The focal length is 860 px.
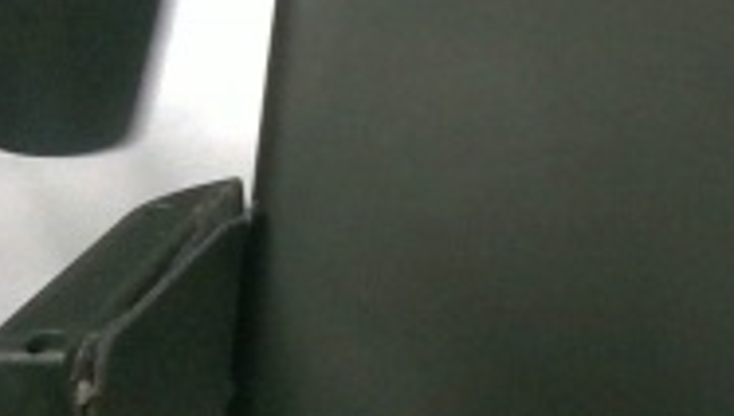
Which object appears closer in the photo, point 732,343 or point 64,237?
point 732,343

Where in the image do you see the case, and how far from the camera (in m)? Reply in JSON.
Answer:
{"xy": [586, 206], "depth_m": 0.081}

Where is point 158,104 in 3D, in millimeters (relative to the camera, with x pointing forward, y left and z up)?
(293, 67, 35)

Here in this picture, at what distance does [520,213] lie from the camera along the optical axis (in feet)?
0.269

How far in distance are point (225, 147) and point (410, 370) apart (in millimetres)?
209

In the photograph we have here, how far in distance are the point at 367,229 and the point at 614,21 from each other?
0.108 ft

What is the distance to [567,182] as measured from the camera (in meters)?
0.082

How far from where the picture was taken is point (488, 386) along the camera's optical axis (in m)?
0.080

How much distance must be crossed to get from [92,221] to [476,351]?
0.663 ft

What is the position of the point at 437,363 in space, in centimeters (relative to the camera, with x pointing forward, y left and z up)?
(8.1, -0.7, -1.5)

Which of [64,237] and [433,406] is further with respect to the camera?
[64,237]

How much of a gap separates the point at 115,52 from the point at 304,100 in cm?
1.9

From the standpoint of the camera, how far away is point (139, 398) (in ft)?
0.227

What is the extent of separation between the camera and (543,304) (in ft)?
0.262

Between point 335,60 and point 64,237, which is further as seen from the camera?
point 64,237

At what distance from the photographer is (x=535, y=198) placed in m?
0.082

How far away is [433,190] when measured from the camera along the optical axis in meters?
0.084

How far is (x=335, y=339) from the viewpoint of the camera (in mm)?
84
